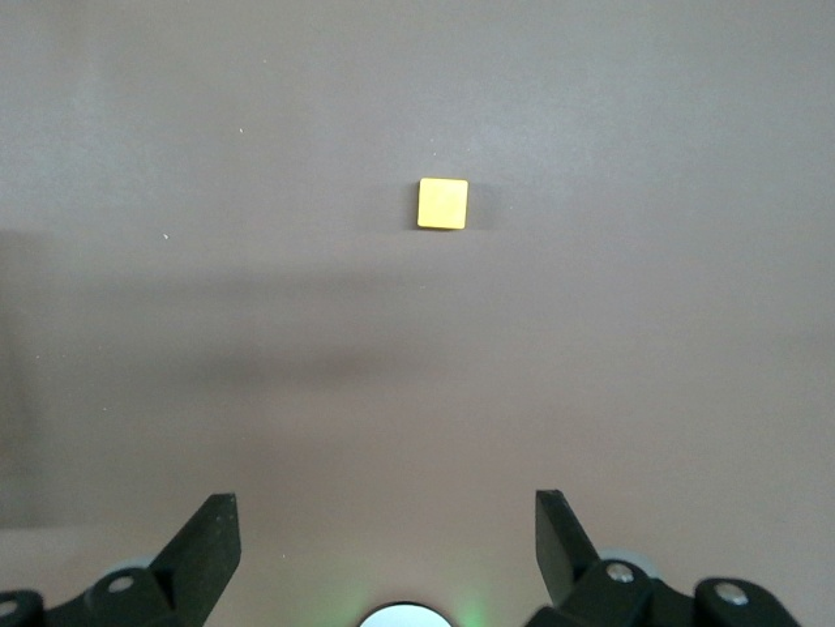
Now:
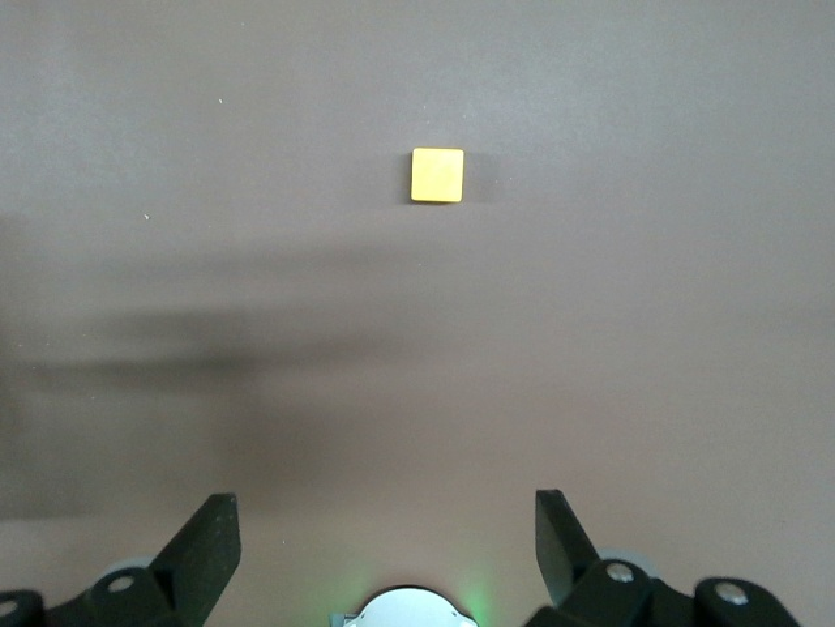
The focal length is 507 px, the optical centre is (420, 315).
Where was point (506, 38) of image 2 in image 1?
[509, 79]
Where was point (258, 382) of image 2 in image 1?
[266, 396]
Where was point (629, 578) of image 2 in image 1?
on the gripper
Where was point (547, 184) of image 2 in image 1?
[545, 214]
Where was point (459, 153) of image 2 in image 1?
[464, 183]
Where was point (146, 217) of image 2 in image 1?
[166, 236]
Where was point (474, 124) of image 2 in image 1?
[477, 157]
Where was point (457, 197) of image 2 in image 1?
[460, 225]
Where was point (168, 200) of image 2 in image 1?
[187, 221]
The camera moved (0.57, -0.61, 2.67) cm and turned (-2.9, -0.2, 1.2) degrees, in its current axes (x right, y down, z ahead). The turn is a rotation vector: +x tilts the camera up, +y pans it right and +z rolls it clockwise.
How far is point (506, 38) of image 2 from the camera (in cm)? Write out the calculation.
In image 1: (509, 79)
Lens distortion: small
With the camera's turn undone = (509, 79) rotated by (2.9, 0.2, -1.2) degrees = (508, 45)
Disparity in y = 45 - 38 = 7 px, too small to triangulate
Depth ≈ 50.1 cm
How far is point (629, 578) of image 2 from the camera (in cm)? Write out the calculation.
In image 1: it moves with the camera, so can't triangulate
Depth ≈ 10.2 cm
